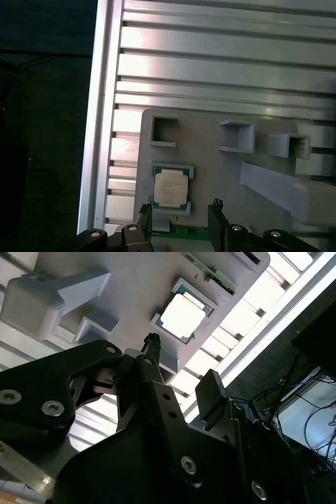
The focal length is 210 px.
Distance of the cpu located at (182, 316) from the lens? Roughly is fine.
Approx. 246 millimetres.
Distance of pixel (147, 264) from the lens? Roughly is fine.
Approx. 232 millimetres.
Distance of pixel (228, 444) from the lens? Roughly is fine.
Approx. 91 millimetres.
